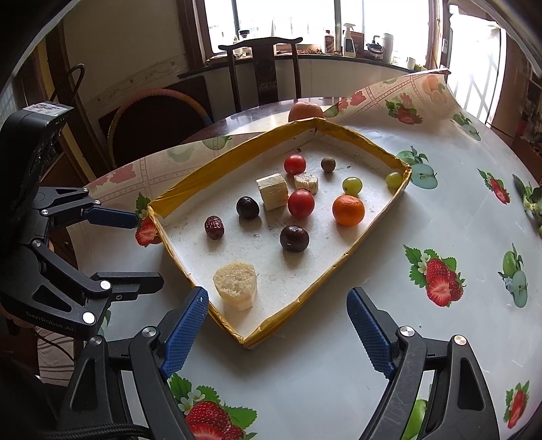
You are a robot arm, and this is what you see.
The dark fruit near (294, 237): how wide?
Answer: 28 mm
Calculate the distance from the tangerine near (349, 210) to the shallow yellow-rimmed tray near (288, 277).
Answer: 91 mm
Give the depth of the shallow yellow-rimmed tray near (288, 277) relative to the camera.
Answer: 190 mm
